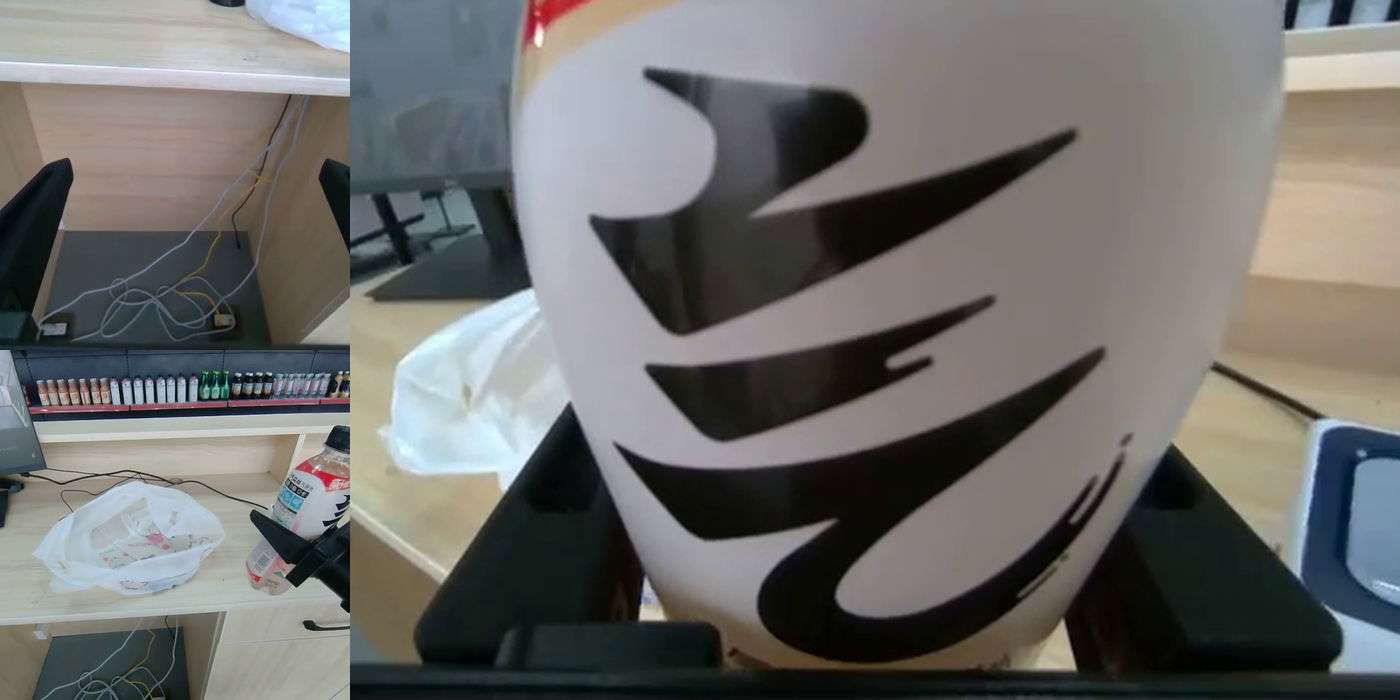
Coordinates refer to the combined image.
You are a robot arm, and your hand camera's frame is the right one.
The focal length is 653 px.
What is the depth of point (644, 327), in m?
0.058
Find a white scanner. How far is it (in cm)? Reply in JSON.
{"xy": [1373, 530], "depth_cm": 21.7}
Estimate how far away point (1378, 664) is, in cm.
18.7
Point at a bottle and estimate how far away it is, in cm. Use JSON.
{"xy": [894, 323], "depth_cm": 5.3}
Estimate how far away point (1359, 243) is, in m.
0.456
